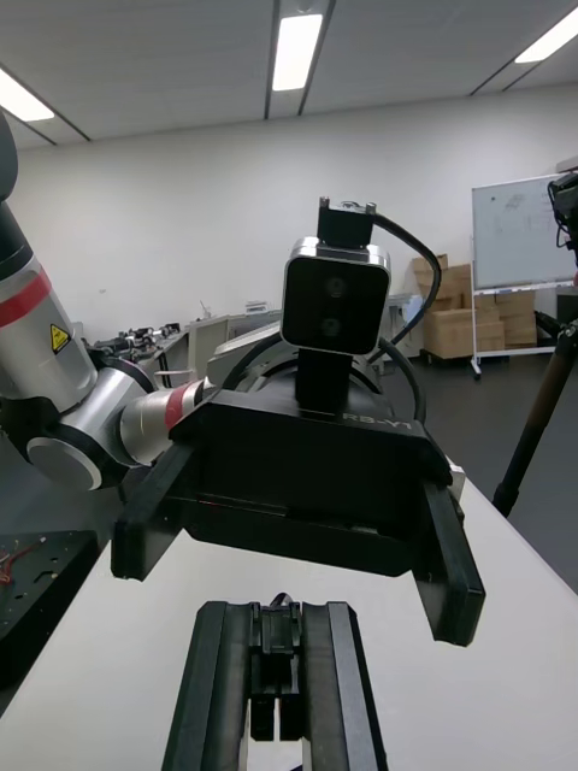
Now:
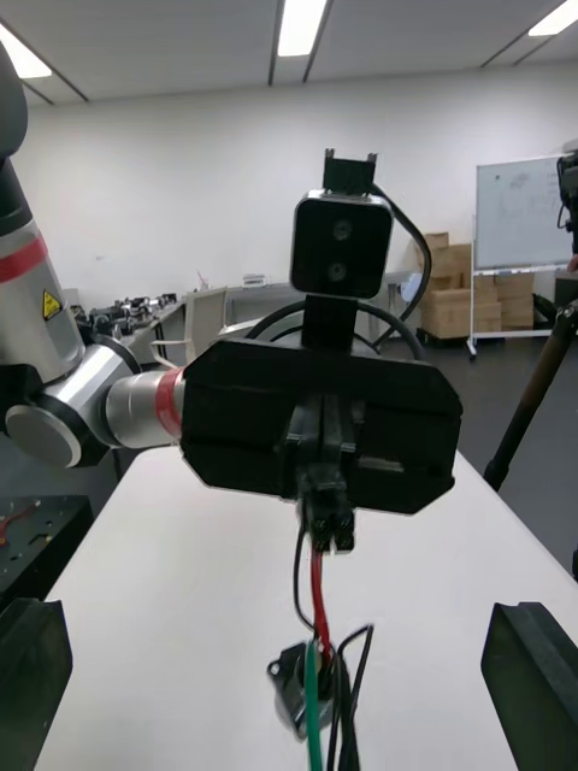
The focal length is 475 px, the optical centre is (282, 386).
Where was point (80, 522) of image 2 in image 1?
[85, 557]
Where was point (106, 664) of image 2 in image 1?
[107, 716]
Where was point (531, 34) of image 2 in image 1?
[518, 62]
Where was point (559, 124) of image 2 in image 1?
[550, 146]
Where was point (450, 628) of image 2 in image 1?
[466, 668]
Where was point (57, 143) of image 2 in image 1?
[60, 182]
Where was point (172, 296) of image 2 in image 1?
[176, 326]
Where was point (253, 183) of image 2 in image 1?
[252, 213]
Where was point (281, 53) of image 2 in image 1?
[275, 88]
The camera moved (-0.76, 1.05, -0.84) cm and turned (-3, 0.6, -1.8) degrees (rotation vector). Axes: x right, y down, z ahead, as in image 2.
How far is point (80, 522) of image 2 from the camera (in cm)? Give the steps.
In image 1: (85, 557)
Lens distortion: small
Without the rotation = (85, 557) rotated by (3, -0.6, 1.8) degrees = (78, 524)
Disparity in x = 78 - 80 = -2 px, too small to triangulate
Estimated depth ~ 201.3 cm
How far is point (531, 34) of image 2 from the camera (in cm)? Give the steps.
In image 1: (518, 62)
Lens distortion: too large to triangulate
Estimated depth ~ 410.6 cm
